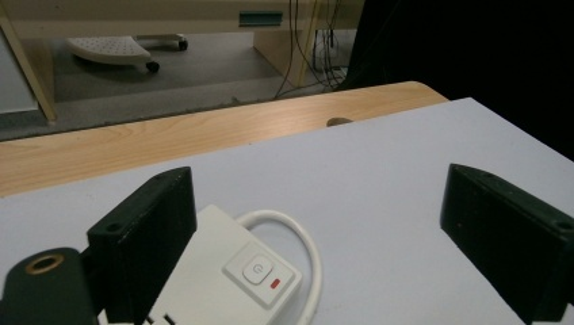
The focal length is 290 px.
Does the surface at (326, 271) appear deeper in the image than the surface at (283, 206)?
no
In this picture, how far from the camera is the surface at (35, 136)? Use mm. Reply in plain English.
The camera is separated from the surface at (35, 136) by 1129 mm.
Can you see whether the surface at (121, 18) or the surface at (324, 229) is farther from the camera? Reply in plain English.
In terms of distance to the camera, between the surface at (121, 18) and the surface at (324, 229) the larger belongs to the surface at (121, 18).
